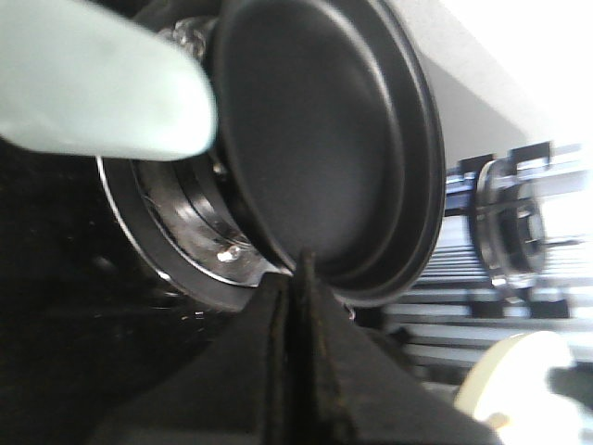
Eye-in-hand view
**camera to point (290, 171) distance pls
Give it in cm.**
Around 21.0 cm.

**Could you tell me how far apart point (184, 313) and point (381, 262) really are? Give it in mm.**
Around 104 mm.

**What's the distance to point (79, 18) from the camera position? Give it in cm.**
Around 8.7 cm.

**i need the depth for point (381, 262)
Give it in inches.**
Around 9.4 in.

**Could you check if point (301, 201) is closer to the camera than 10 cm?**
No.

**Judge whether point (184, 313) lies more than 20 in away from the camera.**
No.

